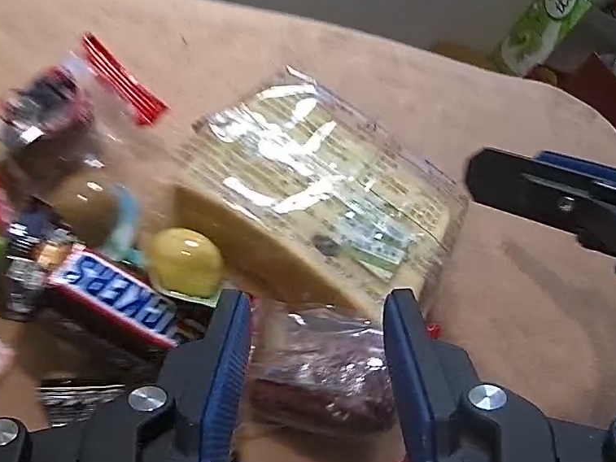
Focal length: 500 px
Input: Can you estimate how wide the yellow candy at (185, 257) actually is?
Output: about 0.025 m
